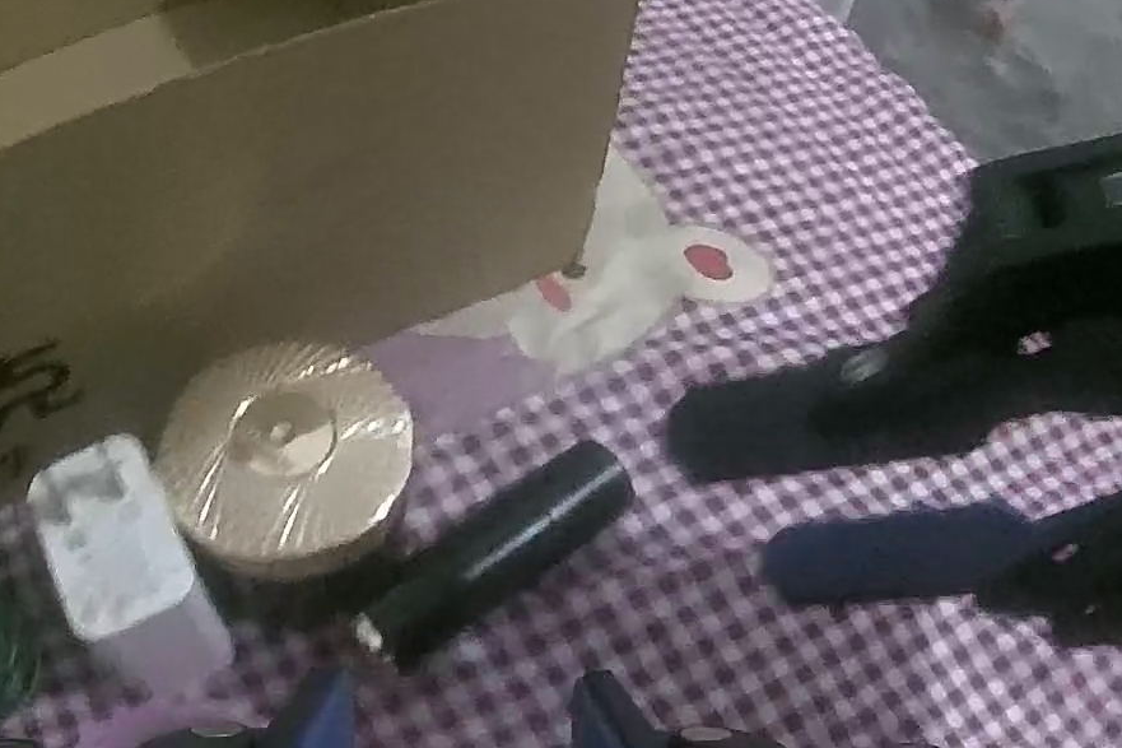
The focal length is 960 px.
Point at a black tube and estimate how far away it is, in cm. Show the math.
Position in the image: (501, 551)
Edges: (464, 515), (517, 594)
Apparent span = √((517 - 464)² + (594 - 515)²) = 95 px
Real span ≈ 2.1 cm
Depth = focal length · real span / apparent span = 960 · 2.1 / 95 = 21.2 cm
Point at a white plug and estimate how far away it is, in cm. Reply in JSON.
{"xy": [121, 570], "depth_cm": 17.4}
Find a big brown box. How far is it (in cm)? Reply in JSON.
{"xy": [55, 139], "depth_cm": 15.1}
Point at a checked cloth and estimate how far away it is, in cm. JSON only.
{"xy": [674, 626], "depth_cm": 21.9}
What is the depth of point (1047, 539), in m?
0.149
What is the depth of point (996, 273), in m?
0.094
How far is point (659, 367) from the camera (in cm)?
25.8
